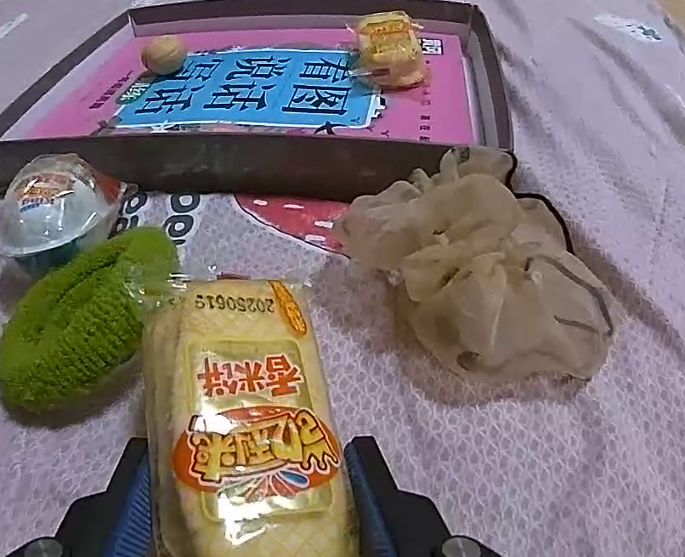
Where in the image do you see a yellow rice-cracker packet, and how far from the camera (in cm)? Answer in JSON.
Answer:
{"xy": [243, 446], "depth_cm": 10.0}

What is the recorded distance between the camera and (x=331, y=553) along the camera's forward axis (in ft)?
0.30

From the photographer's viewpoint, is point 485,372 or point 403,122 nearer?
point 485,372

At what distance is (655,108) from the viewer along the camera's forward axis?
12.26 inches

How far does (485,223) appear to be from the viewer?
15.6 cm

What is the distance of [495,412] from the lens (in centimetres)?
15.1

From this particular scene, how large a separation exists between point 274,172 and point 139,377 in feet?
0.40

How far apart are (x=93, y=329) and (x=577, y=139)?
26.7 centimetres

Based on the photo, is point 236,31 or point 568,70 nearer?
point 568,70

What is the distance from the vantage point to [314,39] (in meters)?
0.38

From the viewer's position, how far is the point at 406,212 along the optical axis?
0.548 feet

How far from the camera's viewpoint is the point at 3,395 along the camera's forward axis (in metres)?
0.15

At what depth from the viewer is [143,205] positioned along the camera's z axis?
0.25 meters

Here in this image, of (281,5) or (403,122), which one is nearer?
(403,122)

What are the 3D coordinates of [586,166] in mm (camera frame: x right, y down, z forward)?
(133, -61, 256)

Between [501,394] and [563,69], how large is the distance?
0.960 feet

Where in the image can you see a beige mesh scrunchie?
(481,267)

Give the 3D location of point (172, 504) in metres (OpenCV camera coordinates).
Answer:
(-0.032, 0.044, 0.092)

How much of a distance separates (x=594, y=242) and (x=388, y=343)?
109mm
